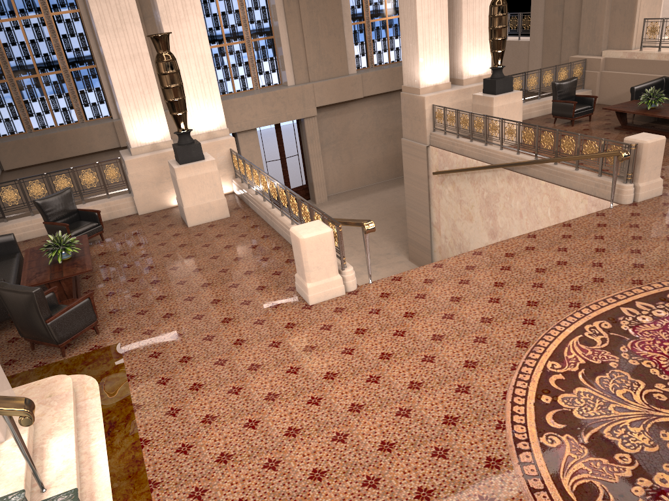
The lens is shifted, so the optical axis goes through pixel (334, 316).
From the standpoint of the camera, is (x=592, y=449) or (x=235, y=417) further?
(x=235, y=417)

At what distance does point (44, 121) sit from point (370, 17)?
10133mm

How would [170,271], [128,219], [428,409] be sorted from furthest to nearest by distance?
[128,219] → [170,271] → [428,409]

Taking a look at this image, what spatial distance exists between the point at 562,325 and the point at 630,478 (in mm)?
1969

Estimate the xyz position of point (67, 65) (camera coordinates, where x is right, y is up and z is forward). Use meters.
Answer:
(-7.09, 6.68, 15.30)

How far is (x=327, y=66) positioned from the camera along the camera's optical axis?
17.4 metres

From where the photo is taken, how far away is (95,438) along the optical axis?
15.9ft

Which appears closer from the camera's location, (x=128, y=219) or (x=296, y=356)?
(x=296, y=356)

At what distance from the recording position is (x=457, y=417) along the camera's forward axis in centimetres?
453

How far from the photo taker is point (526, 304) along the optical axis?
5.90 m

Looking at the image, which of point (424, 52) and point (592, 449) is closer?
point (592, 449)

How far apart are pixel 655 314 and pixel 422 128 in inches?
300

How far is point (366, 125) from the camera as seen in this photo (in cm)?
1903

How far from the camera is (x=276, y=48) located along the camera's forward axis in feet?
56.4

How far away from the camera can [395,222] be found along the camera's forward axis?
16.5 meters

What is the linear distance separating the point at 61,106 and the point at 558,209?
44.0 feet

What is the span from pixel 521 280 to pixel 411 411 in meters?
2.50

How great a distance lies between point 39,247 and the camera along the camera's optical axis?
7985 millimetres

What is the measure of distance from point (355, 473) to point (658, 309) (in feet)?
11.4

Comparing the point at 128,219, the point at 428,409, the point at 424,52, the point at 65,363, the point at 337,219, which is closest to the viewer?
the point at 428,409

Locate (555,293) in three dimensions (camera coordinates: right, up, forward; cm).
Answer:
(231, 24, 601)

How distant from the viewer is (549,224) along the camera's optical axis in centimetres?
930

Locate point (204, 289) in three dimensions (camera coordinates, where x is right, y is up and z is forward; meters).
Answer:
(-1.62, 0.33, 7.16)
